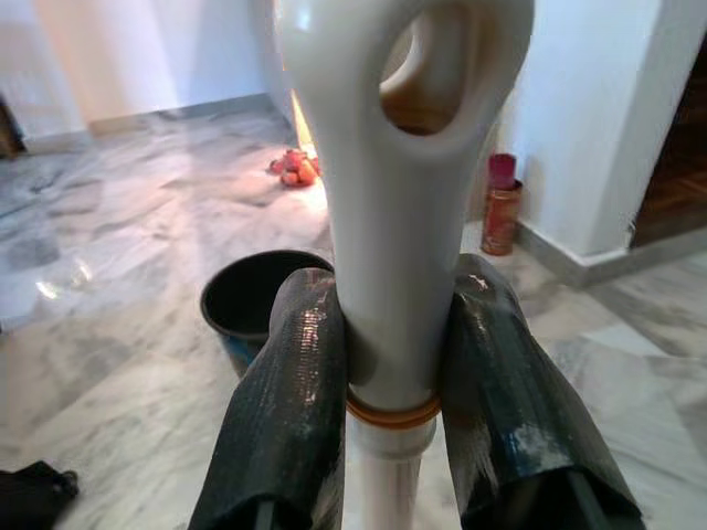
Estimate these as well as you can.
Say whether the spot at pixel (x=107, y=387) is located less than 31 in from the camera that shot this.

no

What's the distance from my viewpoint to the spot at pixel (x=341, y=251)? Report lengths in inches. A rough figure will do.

3 in

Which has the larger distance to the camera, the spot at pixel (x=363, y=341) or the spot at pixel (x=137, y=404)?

the spot at pixel (x=137, y=404)

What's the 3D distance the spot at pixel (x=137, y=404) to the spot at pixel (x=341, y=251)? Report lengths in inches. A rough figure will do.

44 in

